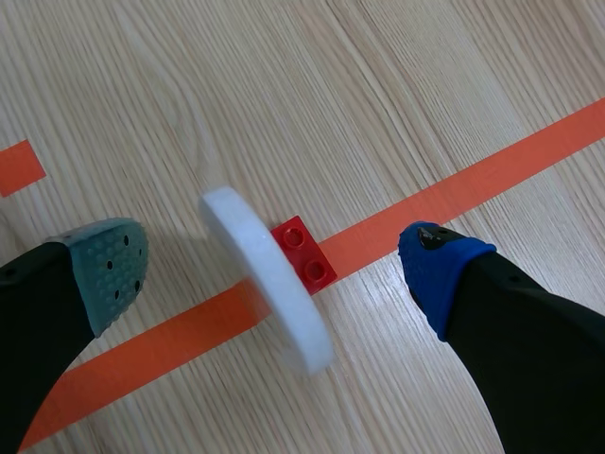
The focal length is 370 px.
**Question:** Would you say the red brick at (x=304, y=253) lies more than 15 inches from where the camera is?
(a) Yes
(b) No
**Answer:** b

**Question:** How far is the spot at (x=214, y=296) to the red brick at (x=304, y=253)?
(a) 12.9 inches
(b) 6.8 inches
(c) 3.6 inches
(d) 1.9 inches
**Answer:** d

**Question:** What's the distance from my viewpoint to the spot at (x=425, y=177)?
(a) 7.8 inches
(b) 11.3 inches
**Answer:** a

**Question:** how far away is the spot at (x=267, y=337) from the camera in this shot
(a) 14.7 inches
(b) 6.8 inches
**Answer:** b

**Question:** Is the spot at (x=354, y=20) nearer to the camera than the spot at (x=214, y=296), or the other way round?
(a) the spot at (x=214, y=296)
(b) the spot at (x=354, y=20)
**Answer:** a

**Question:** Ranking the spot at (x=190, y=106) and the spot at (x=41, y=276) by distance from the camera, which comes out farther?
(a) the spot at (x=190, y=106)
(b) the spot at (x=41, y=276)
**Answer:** a

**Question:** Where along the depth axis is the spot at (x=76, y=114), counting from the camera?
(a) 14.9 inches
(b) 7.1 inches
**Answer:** b

